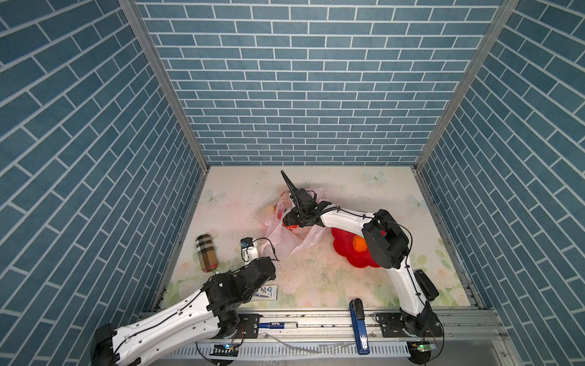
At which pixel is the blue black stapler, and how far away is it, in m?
(356, 302), 0.758 m
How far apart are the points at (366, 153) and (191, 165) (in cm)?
90.8
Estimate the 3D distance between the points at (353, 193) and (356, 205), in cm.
7.4
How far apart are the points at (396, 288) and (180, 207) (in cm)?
93.8
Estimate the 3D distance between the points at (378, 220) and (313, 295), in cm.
40.6
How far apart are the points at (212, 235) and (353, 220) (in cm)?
64.0
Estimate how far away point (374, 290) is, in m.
0.83
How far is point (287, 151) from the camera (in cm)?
120.1
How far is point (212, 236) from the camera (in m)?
0.96
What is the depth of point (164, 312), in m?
0.49
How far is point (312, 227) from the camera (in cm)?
82.6
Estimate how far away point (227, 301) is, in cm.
52.5
